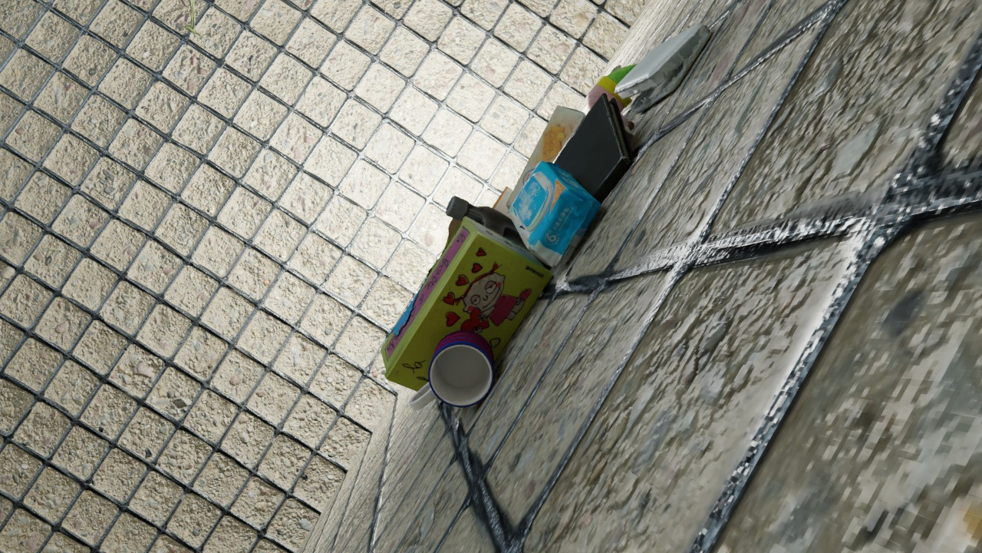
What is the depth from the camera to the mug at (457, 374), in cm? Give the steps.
Edge pixels: (411, 407), (486, 340)
Actual size across the line of sight ≈ 11.8 cm
Size in pixels = √((486 - 411)² + (407 - 340)²) = 101 px
Focal length ≈ 700 px
Distance from the camera = focal length · actual size / size in pixels = 700 · 11.8 / 101 = 81.8 cm
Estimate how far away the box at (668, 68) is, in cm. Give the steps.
Edge pixels: (631, 108), (711, 33)
Actual size across the line of sight ≈ 14.6 cm
Size in pixels = √((711 - 631)² + (108 - 33)²) = 110 px
Distance from the camera = focal length · actual size / size in pixels = 700 · 14.6 / 110 = 92.9 cm
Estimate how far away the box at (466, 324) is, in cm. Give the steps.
Edge pixels: (521, 248), (421, 403)
Actual size across the line of sight ≈ 23.6 cm
Size in pixels = √((521 - 421)² + (403 - 248)²) = 184 px
Distance from the camera = focal length · actual size / size in pixels = 700 · 23.6 / 184 = 89.8 cm
